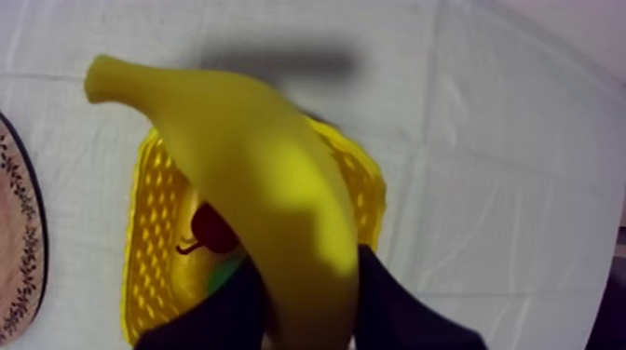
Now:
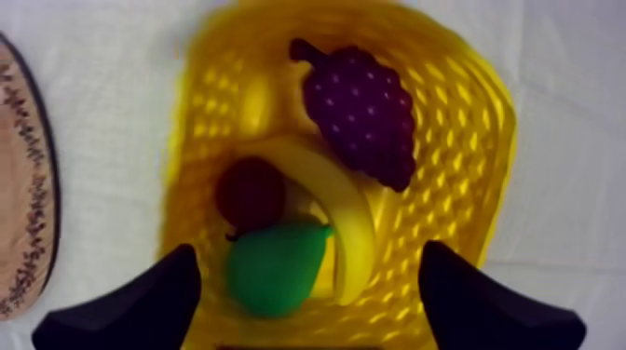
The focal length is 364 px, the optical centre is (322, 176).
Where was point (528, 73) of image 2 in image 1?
[430, 131]
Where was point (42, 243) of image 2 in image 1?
[33, 281]
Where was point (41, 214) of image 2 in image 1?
[33, 258]
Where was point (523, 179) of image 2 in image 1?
[430, 223]
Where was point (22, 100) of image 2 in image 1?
[16, 165]
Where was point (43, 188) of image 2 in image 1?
[34, 237]
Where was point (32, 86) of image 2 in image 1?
[24, 154]
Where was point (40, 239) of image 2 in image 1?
[32, 278]
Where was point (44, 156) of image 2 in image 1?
[35, 212]
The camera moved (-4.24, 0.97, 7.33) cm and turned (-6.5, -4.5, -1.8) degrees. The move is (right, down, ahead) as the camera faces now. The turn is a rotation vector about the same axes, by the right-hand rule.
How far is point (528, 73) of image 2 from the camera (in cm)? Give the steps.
Same point in image 1: (430, 131)
Lens distortion: too large to triangulate
Depth by eye ≈ 28.2 cm
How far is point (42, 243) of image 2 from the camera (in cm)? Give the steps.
Same point in image 1: (33, 281)
Lens distortion: too large to triangulate
Depth by eye ≈ 23.3 cm
